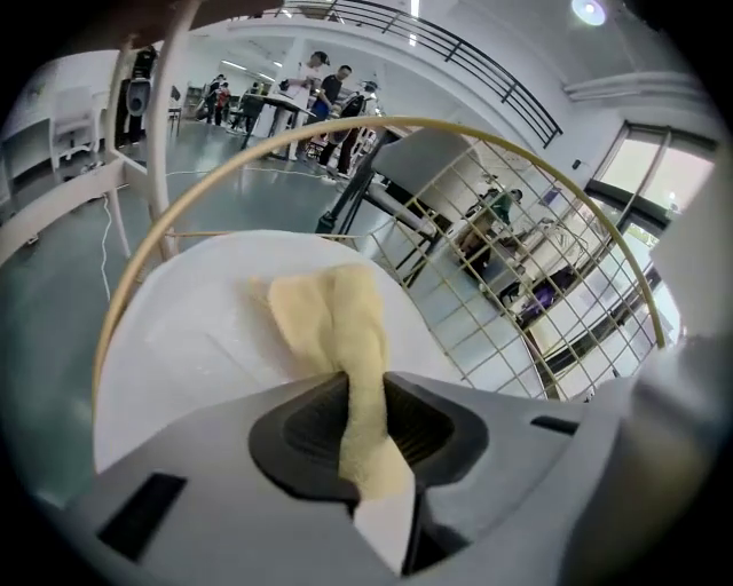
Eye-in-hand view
Operator: quick q: the spot at 308,227 farther from cam than the spot at 460,200?
Robot: Yes
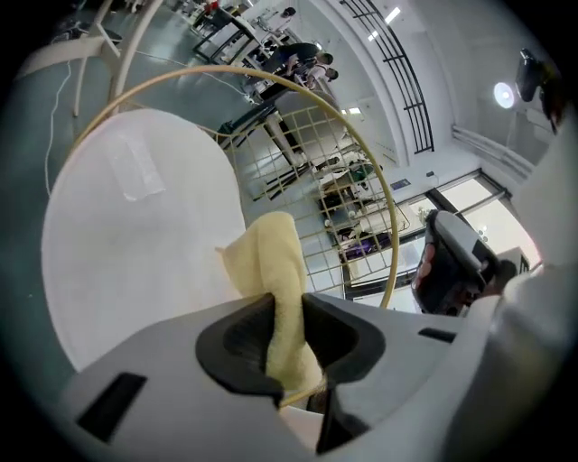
Operator: quick q: the spot at 238,159 farther from cam than the spot at 400,250?
Robot: No
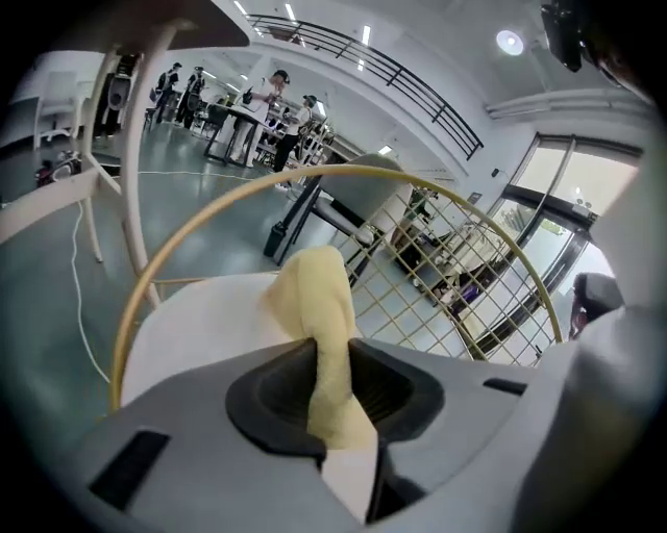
Operator: quick q: the spot at 267,232 farther from cam than the spot at 232,238?
Robot: Yes
